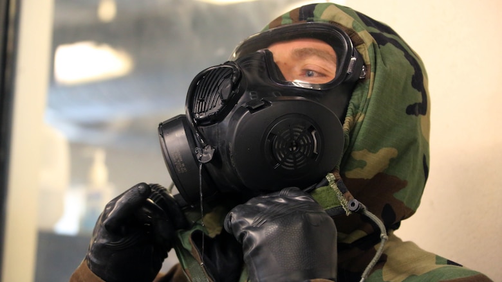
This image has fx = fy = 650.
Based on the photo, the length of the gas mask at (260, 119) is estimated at 24.6cm.
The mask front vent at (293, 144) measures 6.0cm across.
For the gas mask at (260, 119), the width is 16.4cm.
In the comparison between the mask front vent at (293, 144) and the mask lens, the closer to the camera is the mask front vent.
